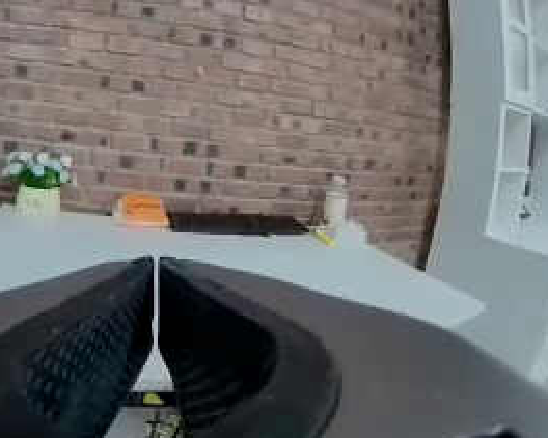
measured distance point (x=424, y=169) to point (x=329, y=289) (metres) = 0.965
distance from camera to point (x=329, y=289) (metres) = 0.736
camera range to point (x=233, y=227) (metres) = 0.974
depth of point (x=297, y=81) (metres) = 1.038
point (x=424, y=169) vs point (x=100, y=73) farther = point (x=424, y=169)
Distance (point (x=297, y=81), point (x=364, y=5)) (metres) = 0.453
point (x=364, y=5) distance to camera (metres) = 1.085
